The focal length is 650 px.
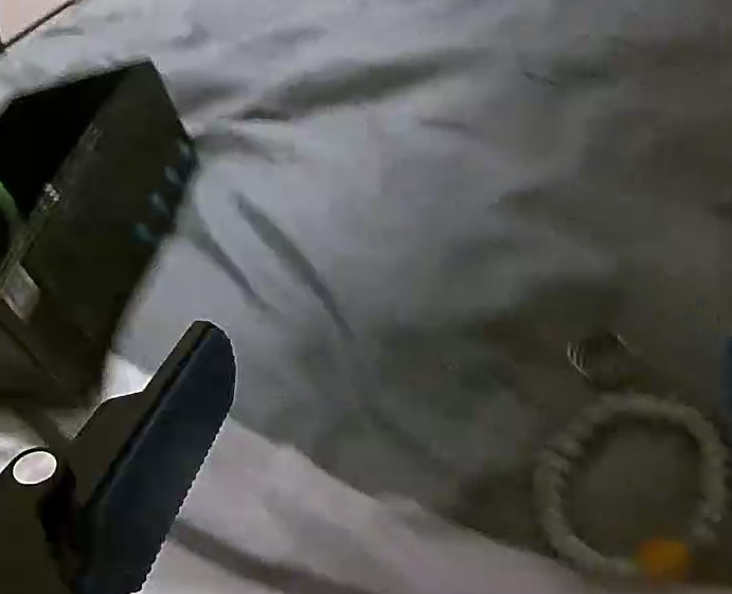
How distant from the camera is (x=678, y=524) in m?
0.18

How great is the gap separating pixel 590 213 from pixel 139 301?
0.676 ft

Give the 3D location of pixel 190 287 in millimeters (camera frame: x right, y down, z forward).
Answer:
(-79, -2, 289)

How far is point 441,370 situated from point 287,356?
0.06 metres

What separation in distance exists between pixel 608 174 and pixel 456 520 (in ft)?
0.55

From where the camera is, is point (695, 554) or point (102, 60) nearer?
point (695, 554)

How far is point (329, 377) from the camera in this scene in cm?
24.6

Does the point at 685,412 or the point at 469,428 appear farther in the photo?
the point at 469,428

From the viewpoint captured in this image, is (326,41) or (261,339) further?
(326,41)

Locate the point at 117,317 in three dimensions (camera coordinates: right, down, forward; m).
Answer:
(-0.114, 0.013, 0.286)

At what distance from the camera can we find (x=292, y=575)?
0.666 feet

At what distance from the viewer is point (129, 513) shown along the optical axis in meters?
0.08

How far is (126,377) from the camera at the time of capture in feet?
0.86

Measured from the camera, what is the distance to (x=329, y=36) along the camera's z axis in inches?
15.16

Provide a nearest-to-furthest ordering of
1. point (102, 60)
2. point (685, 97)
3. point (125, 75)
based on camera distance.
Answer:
point (685, 97)
point (125, 75)
point (102, 60)

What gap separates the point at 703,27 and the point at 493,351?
23.3cm

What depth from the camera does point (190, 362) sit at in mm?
103

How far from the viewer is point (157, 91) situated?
1.041ft

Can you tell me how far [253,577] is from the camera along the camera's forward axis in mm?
206

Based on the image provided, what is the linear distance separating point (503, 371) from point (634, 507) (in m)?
0.07

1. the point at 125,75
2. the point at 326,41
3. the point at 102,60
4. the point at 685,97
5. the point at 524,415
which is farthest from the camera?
the point at 102,60

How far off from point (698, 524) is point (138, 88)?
1.001ft

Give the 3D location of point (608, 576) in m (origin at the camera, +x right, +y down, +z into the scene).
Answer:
(0.070, 0.091, 0.183)
